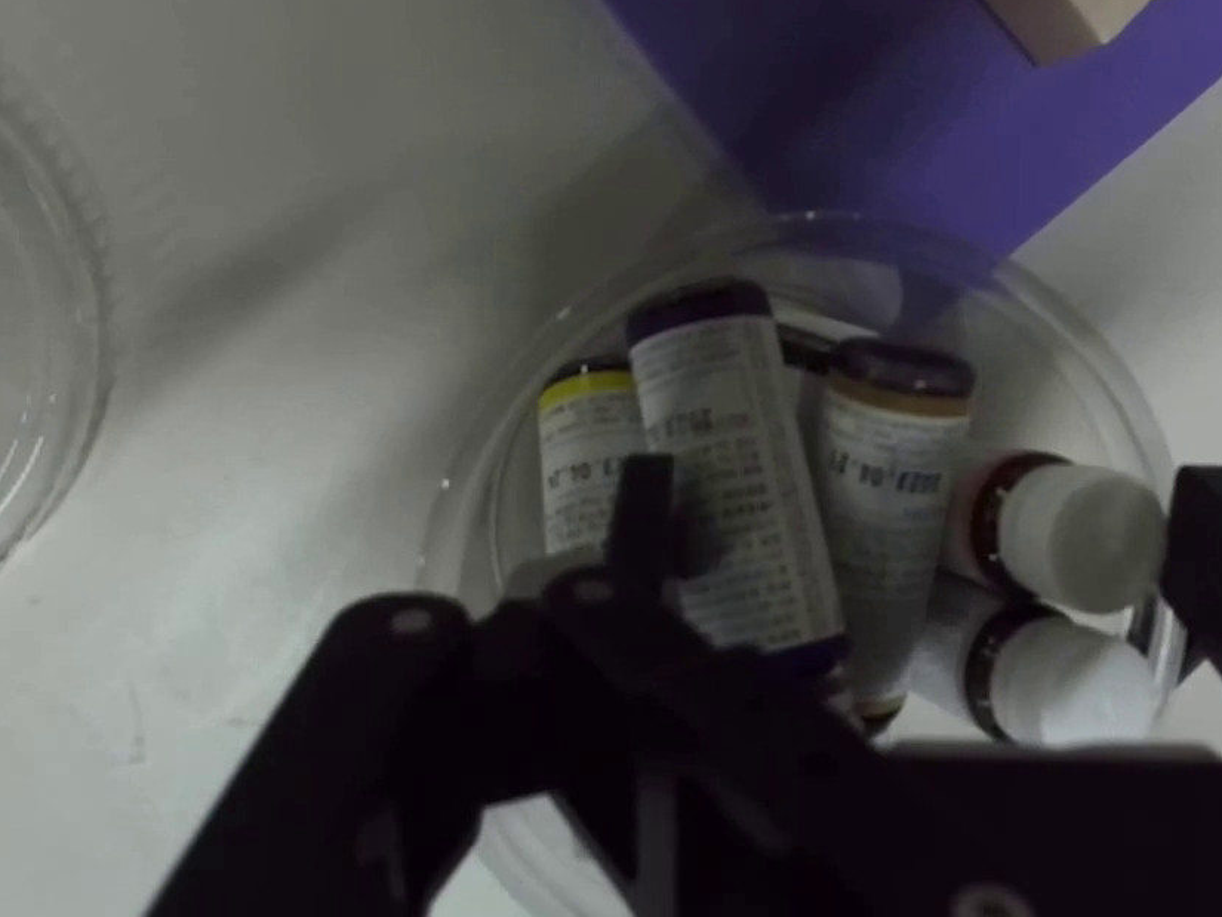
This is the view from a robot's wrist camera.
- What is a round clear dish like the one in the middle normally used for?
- A clear round dish like this is normally used to hold small items or samples.
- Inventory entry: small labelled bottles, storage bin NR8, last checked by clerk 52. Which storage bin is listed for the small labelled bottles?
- The listed storage bin is NR8.
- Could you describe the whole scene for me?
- A clear round dish on a pale surface holds a group of small bottles with printed labels, some with coloured bands and two with white caps showing. Dark gripper parts cover the lower part of the view. A purple flat area is at the upper right, and the edge of another clear round item shows at the left.
- How far is the object at <893, 488> from me, looking through this camera?
- The camera is 16.8 centimeters from the object at <893, 488>.
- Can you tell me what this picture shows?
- It shows several small labelled bottles lying in a clear round dish on a pale surface, with dark gripper parts in front.
